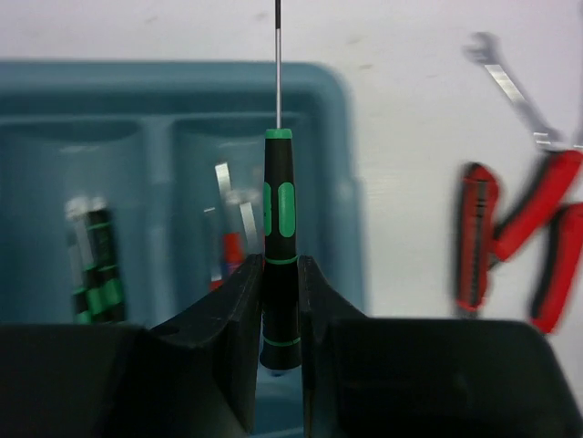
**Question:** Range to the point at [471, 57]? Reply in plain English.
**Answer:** Measured from the camera, the point at [471, 57] is 357 mm away.

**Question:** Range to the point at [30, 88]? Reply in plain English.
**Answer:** Measured from the camera, the point at [30, 88] is 212 mm away.

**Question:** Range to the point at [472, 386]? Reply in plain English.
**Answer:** Measured from the camera, the point at [472, 386] is 30 mm away.

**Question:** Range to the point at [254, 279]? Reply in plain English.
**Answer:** Measured from the camera, the point at [254, 279] is 113 mm away.

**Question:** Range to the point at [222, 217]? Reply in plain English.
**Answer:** Measured from the camera, the point at [222, 217] is 302 mm away.

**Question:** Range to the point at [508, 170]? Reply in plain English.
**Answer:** Measured from the camera, the point at [508, 170] is 364 mm away.

